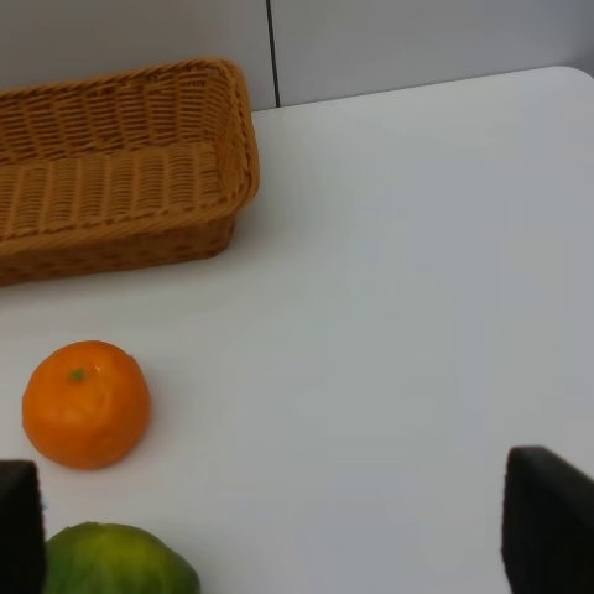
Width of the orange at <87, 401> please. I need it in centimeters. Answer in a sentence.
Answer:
To grasp the orange at <87, 401>, the gripper must open about 7.1 centimeters.
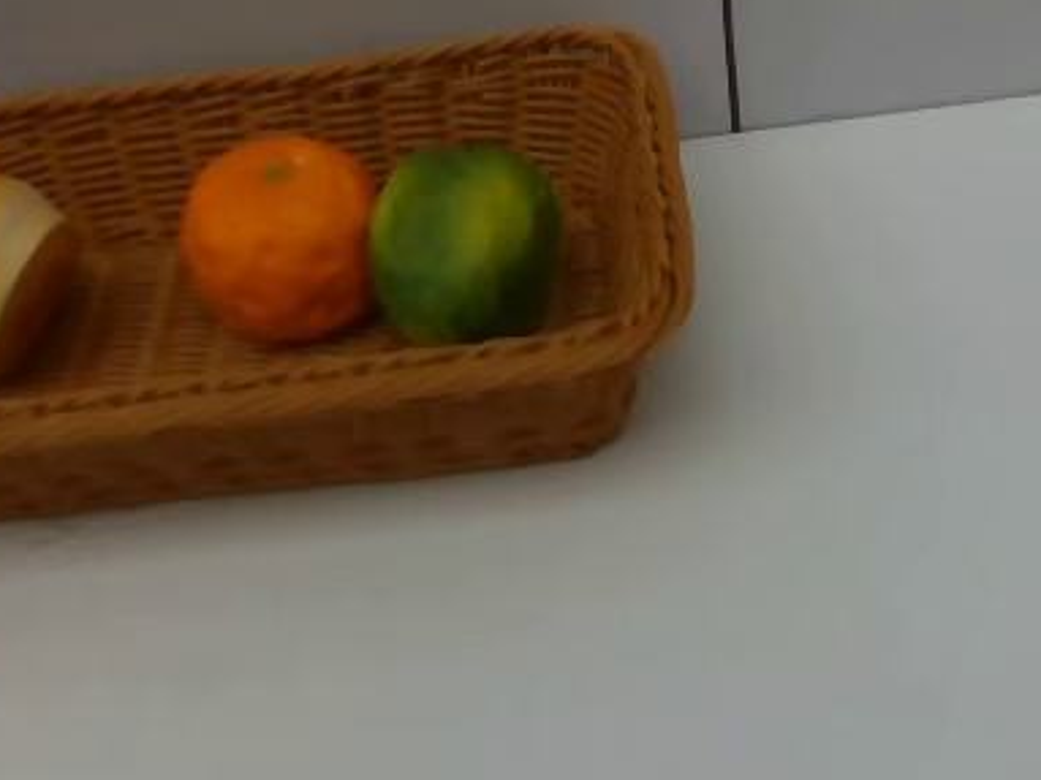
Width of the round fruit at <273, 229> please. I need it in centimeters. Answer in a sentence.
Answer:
To grasp the round fruit at <273, 229>, the gripper must open about 6.5 centimeters.
